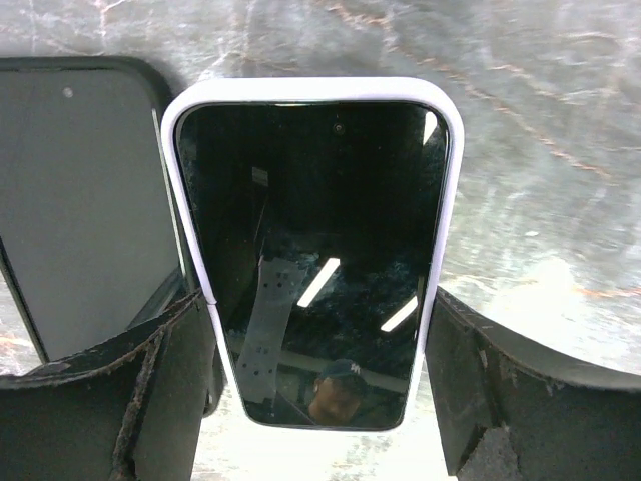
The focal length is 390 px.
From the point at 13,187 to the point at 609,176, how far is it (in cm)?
21.0

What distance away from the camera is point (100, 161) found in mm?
130

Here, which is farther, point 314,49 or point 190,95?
point 314,49

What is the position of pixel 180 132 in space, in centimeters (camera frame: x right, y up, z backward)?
(-3.9, 2.9, -10.4)

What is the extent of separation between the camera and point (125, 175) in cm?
13.1

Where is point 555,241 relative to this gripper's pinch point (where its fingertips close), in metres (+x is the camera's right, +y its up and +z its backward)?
(0.090, 0.019, -0.001)

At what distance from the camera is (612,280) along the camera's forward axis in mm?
156

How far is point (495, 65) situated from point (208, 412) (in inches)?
7.45

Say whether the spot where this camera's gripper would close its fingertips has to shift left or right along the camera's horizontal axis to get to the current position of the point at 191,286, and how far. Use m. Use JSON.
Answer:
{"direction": "left", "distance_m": 0.049}

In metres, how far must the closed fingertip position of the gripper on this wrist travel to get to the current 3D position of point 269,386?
0.045

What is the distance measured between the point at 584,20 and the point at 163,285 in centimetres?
16.7

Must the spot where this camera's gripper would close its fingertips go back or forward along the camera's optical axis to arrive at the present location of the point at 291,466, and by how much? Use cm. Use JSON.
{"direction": "forward", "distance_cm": 5.9}

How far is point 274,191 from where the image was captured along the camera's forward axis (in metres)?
0.112

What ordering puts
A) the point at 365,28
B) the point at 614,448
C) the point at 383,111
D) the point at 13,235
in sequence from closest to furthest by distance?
the point at 614,448, the point at 383,111, the point at 365,28, the point at 13,235

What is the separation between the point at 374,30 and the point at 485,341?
0.097m

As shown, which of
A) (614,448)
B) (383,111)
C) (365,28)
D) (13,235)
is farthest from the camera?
(13,235)

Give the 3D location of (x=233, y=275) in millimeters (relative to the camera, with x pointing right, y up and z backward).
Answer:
(-30, -11, -129)

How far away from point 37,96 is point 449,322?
143 mm

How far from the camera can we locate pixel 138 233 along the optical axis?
0.460ft

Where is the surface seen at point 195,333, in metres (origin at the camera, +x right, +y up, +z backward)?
(-0.038, -0.026, -0.114)

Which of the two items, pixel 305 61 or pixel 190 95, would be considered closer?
pixel 190 95

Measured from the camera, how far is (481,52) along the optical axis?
124mm

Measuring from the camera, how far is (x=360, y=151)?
0.104m

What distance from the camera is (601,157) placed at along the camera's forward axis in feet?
0.447

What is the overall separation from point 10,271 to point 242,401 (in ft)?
0.342

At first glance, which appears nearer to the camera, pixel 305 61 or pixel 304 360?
pixel 305 61

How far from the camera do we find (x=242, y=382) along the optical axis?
0.517 ft
